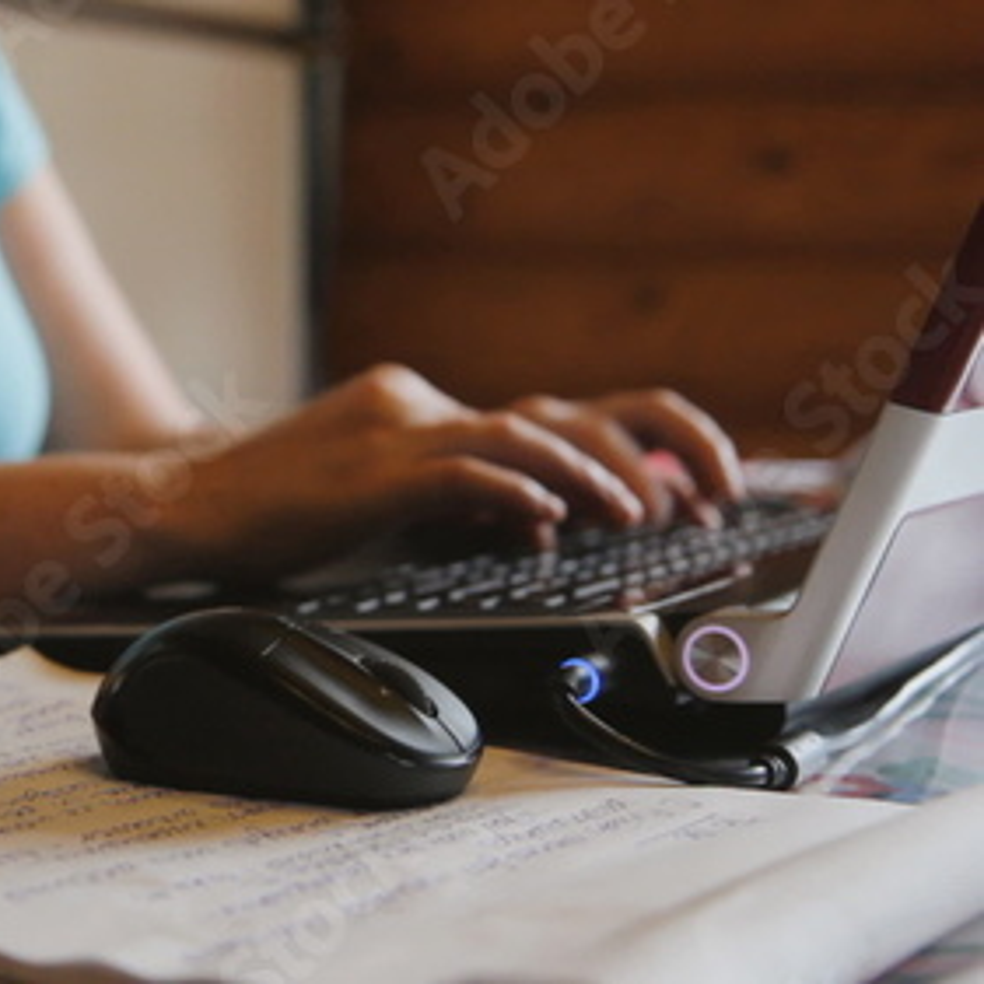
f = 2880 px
the depth at the wireless computer mouse at (281, 716)?

About 25.0 inches.

